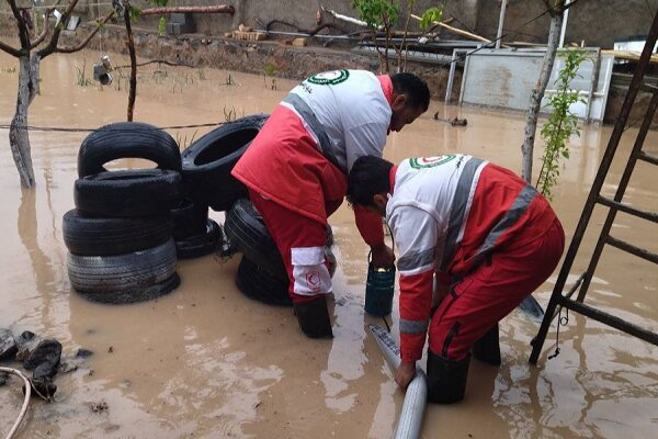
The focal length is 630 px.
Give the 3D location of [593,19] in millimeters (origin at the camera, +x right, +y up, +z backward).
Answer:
(5414, 4091, -12781)

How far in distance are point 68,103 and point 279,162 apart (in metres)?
8.75

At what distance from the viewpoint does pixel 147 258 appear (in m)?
3.89

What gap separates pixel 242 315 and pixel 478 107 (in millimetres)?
9524

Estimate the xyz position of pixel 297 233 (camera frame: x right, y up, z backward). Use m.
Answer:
(-0.17, -0.08, -3.44)

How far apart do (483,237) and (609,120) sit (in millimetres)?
9118

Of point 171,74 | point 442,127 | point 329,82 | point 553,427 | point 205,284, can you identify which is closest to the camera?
point 553,427

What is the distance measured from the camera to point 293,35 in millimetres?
16812

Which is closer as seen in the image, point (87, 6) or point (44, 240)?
point (44, 240)

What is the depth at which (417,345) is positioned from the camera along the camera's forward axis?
2.96 m

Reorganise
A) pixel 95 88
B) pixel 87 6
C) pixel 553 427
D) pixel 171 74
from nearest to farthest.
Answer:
pixel 553 427 → pixel 95 88 → pixel 171 74 → pixel 87 6

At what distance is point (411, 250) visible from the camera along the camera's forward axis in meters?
2.78

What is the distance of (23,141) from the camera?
5836 millimetres

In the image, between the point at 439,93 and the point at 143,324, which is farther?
the point at 439,93

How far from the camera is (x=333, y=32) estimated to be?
53.5 feet

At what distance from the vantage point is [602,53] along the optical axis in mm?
10656

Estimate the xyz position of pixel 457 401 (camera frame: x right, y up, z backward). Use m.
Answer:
(0.63, -0.89, -3.08)

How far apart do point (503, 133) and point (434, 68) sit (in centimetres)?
354

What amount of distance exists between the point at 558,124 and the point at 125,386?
4.00 meters

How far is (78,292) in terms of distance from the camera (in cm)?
397

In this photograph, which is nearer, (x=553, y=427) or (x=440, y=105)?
(x=553, y=427)

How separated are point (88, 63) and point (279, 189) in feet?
52.8

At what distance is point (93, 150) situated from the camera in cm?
401
